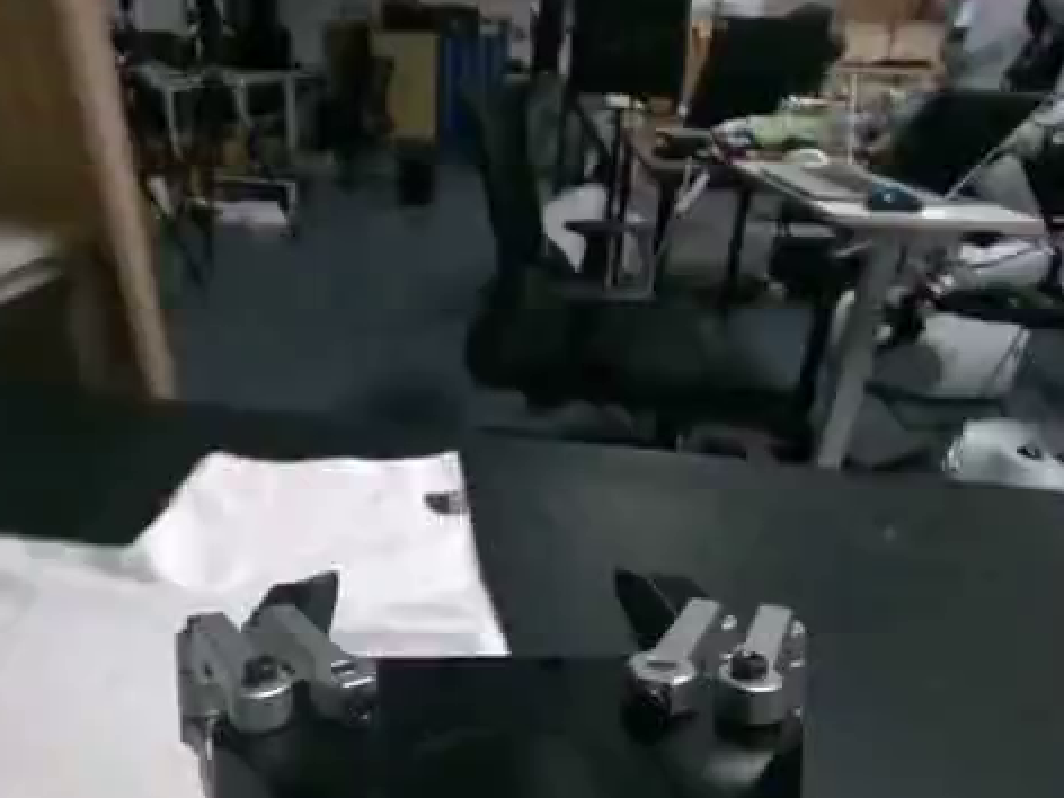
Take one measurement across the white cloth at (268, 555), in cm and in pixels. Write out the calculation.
Physical size ≈ 19.6 cm
Edges: (136, 557), (474, 554)
Size in pixels = √((474 - 136)² + (557 - 554)²) = 338 px
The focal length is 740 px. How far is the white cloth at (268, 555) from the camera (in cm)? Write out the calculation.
Distance = focal length · physical size / size in pixels = 740 · 19.6 / 338 = 42.9 cm
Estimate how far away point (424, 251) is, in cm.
414.9
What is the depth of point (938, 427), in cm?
234.7
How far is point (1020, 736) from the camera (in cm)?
32.3
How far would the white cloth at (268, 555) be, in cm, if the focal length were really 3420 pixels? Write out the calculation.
Distance = focal length · physical size / size in pixels = 3420 · 19.6 / 338 = 198.3 cm
